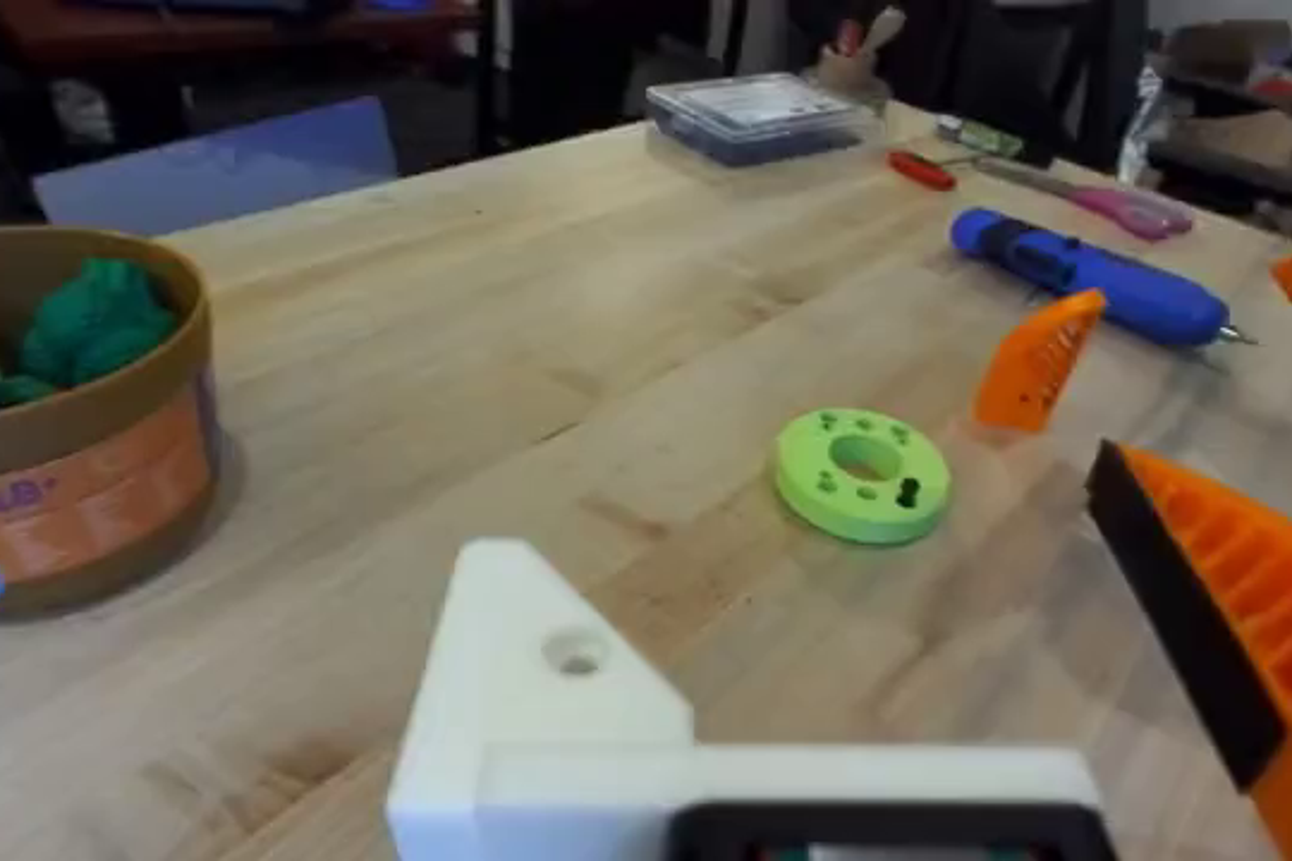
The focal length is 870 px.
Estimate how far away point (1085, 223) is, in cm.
79.7
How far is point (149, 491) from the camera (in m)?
0.324
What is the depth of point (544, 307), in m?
0.552
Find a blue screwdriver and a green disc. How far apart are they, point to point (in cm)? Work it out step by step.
Blue screwdriver: at (1163, 307), depth ≈ 60.5 cm
Green disc: at (862, 469), depth ≈ 45.5 cm
Gap in the image plane ≈ 26.2 cm
Depth gap = 60.5 − 45.5 = 15.0 cm
Straight-line distance = √(gap in the image plane² + depth gap²) = √(26.2² + 15.0²) = 30.2 cm
